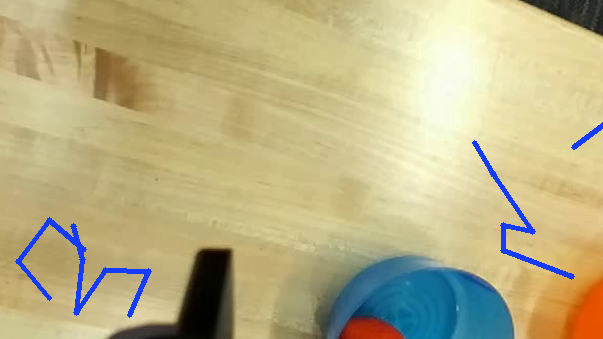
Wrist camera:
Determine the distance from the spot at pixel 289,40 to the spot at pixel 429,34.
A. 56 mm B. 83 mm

B

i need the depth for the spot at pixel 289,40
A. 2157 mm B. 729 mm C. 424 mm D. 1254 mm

C

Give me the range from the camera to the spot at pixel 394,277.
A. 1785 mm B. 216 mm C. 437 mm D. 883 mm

C

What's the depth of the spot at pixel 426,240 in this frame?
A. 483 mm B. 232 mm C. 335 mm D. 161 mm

A

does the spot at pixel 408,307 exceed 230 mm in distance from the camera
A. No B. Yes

B

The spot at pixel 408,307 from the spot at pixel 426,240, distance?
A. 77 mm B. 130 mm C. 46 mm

C

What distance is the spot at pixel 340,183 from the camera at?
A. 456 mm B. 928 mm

A

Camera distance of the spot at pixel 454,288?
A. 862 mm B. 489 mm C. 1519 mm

B

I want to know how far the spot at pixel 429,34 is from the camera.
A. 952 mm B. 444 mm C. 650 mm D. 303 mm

B

